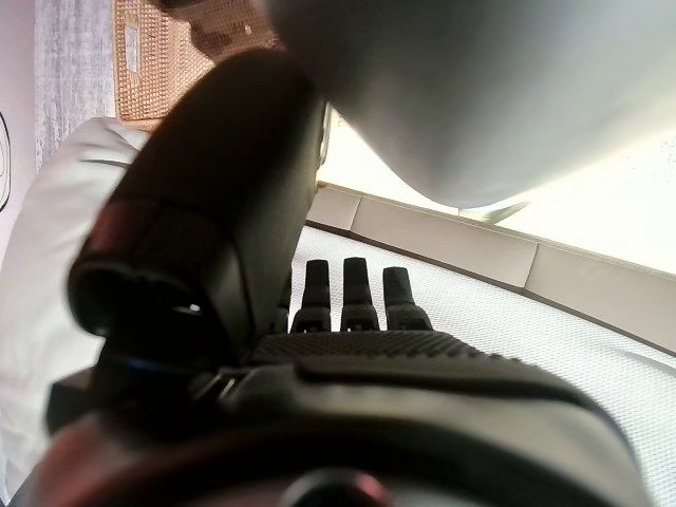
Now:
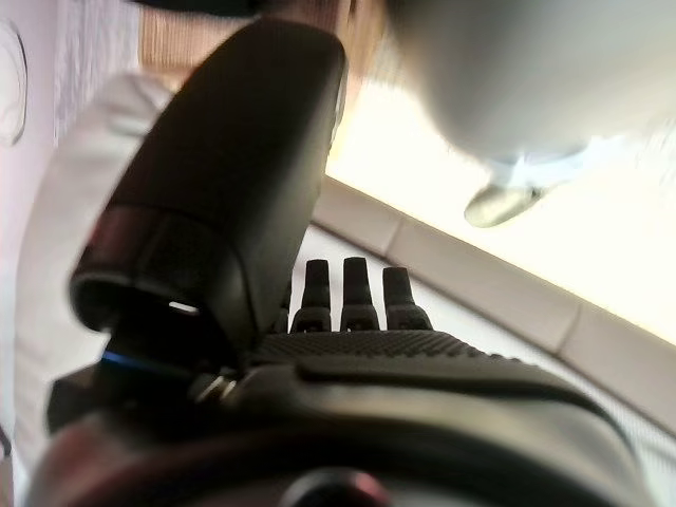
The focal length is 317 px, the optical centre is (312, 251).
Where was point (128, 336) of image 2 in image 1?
on the gripper
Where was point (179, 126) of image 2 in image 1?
on the gripper
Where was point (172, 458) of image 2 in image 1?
on the gripper
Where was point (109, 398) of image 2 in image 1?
on the gripper
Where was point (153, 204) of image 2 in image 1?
on the gripper
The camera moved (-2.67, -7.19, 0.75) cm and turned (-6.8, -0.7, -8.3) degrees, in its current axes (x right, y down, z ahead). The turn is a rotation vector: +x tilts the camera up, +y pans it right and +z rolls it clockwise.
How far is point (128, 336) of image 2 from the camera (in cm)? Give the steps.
In image 1: it moves with the camera, so can't triangulate
Depth ≈ 5.3 cm
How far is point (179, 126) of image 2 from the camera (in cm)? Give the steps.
In image 1: it moves with the camera, so can't triangulate
Depth ≈ 5.8 cm
